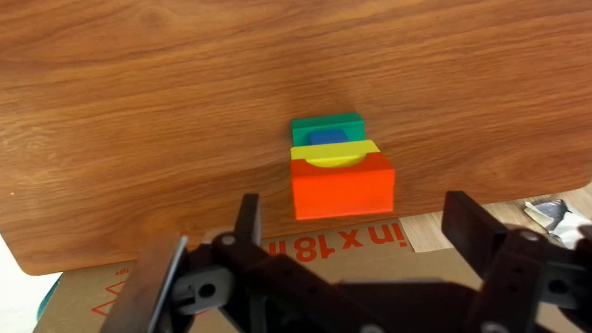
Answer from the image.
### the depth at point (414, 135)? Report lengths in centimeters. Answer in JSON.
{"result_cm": 31.4}

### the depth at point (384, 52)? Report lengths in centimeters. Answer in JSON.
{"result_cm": 28.4}

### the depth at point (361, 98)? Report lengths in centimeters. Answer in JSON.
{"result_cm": 29.9}

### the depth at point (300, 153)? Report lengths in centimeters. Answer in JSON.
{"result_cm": 24.1}

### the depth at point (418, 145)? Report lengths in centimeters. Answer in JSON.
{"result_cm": 31.8}

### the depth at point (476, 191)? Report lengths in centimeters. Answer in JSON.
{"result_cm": 33.9}

